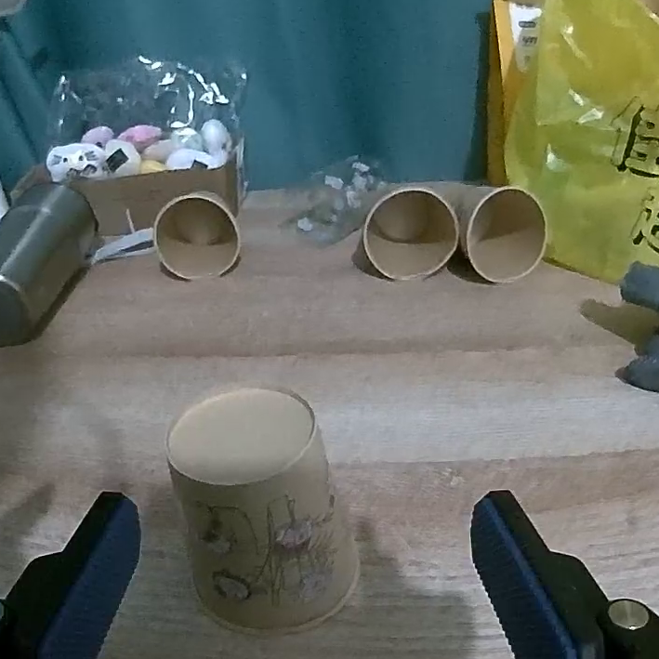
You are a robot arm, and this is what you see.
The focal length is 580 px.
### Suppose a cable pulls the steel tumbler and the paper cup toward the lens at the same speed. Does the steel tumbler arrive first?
No

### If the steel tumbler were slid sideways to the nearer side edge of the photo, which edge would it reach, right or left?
Left

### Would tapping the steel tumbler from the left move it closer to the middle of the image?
Yes

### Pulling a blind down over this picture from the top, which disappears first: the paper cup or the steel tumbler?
The steel tumbler

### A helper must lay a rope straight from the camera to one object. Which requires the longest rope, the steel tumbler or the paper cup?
The steel tumbler

